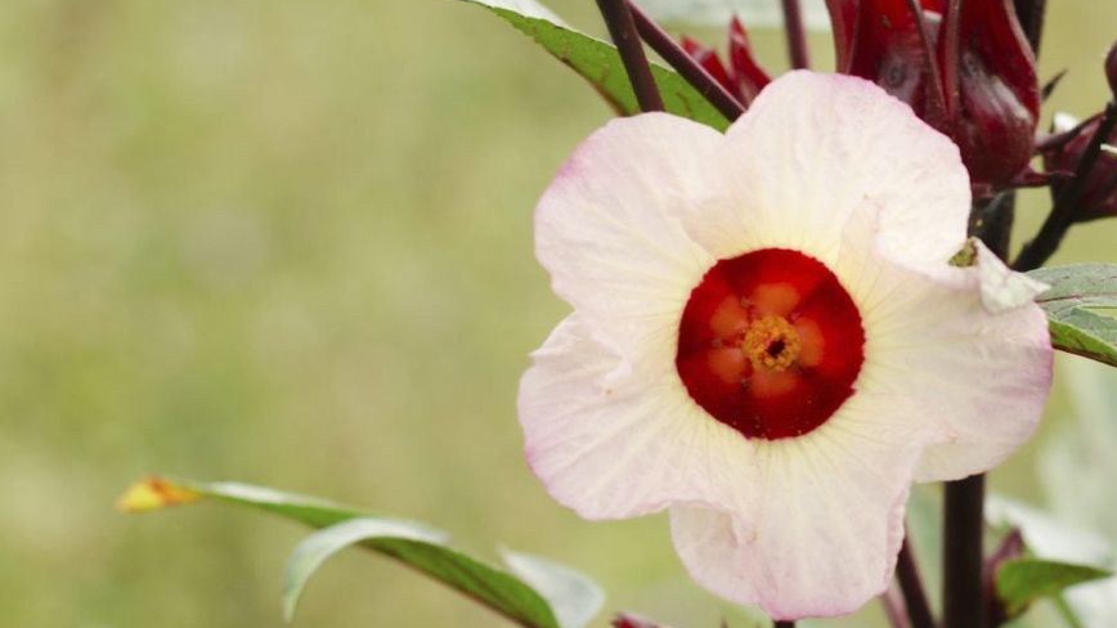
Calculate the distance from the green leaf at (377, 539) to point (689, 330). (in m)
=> Around 0.076 meters
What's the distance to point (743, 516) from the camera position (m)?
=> Around 0.408 meters
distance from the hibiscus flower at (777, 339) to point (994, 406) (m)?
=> Around 0.036 meters
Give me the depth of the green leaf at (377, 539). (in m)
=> Around 0.462 meters
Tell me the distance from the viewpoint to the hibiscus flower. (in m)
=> Around 0.418 meters
